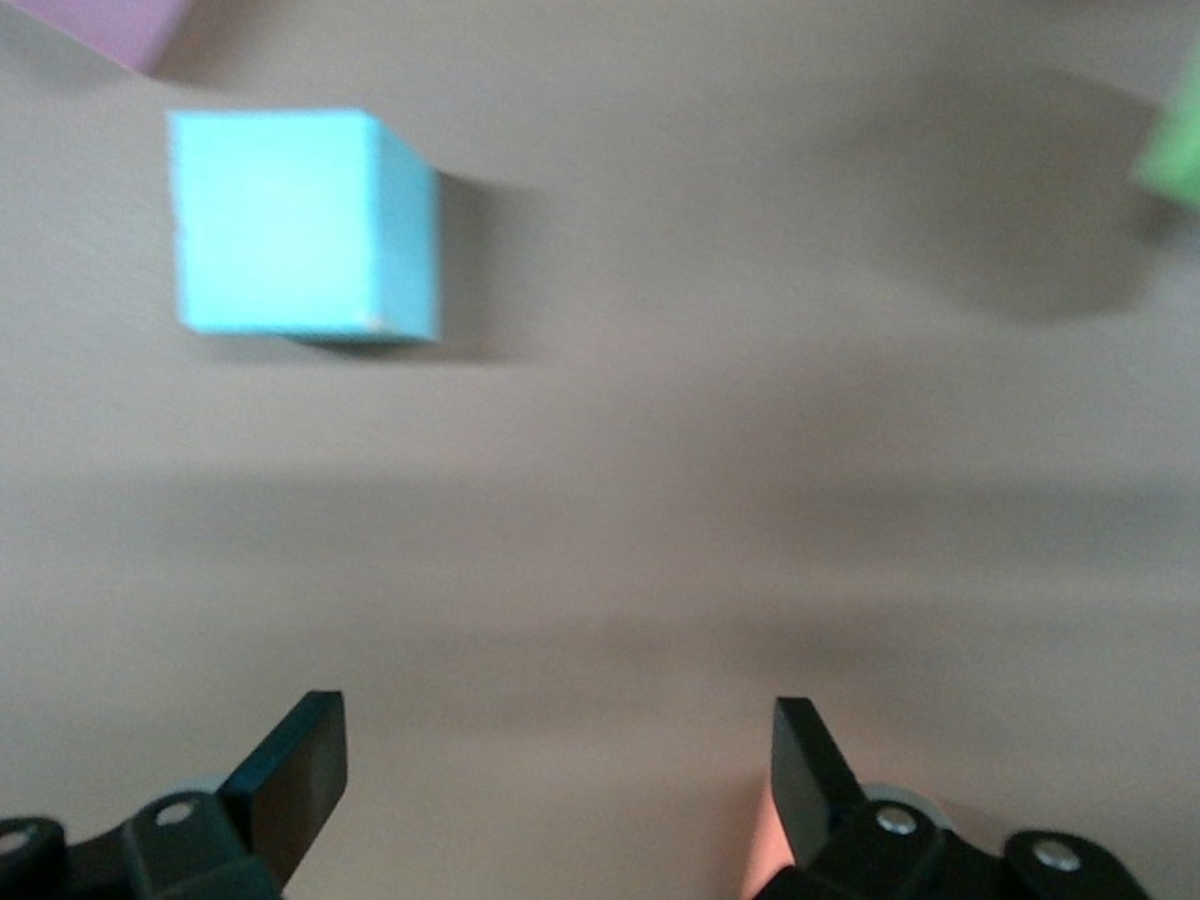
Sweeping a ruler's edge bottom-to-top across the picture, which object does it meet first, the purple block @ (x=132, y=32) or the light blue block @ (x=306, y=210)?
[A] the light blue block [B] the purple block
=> [A]
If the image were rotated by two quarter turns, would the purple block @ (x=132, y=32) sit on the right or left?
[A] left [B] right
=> [B]
